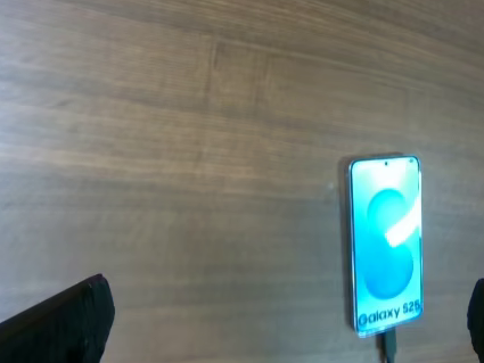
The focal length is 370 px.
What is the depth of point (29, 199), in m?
0.214
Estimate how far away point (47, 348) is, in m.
0.070
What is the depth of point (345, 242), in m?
0.303
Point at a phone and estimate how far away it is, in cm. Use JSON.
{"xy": [385, 176], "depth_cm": 30.6}
